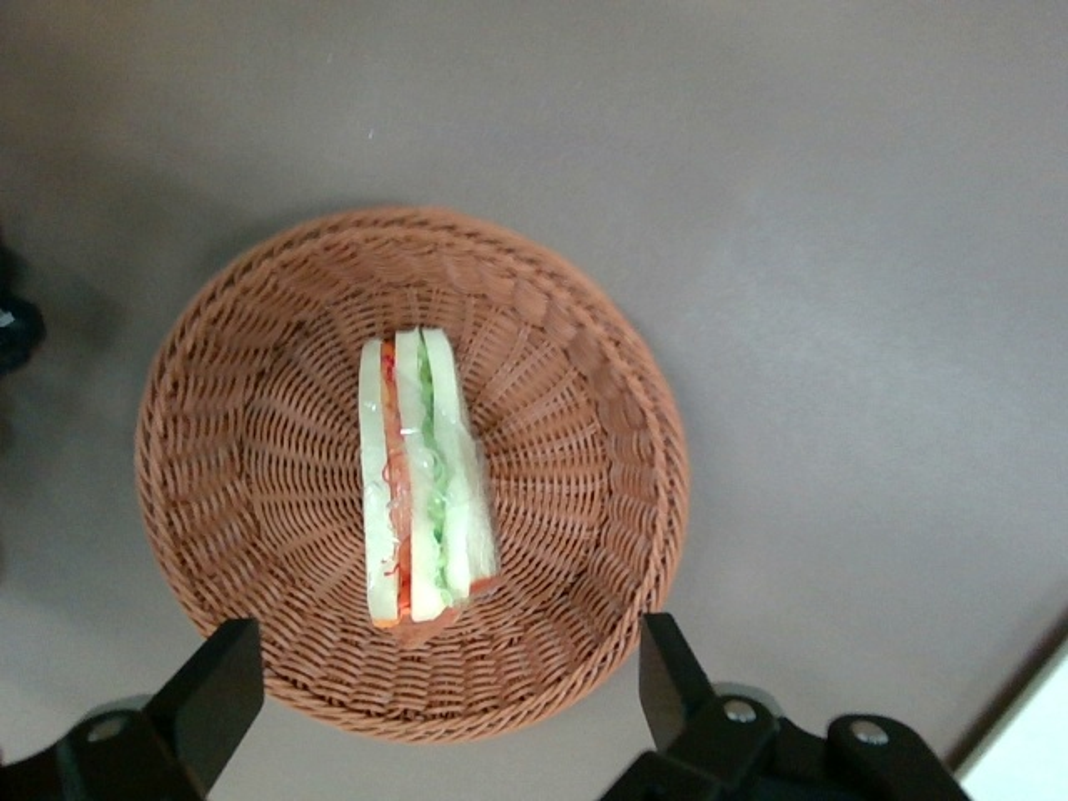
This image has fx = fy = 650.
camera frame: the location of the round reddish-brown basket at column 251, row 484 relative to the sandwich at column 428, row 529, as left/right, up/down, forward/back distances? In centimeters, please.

left 12.5 cm; up 0.7 cm; forward 10.8 cm

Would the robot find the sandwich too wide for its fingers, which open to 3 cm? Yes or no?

yes

